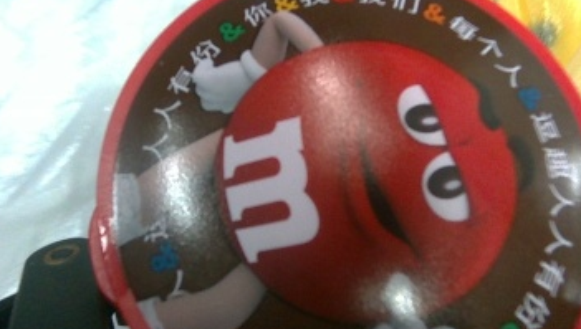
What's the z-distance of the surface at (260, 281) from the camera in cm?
approximately 3.7 centimetres

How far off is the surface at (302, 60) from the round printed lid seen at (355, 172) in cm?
approximately 1.5 centimetres

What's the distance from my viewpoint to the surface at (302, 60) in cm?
approximately 4.2 centimetres

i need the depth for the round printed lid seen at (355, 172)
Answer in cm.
approximately 3.9 centimetres

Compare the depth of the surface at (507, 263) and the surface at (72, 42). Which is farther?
the surface at (72, 42)

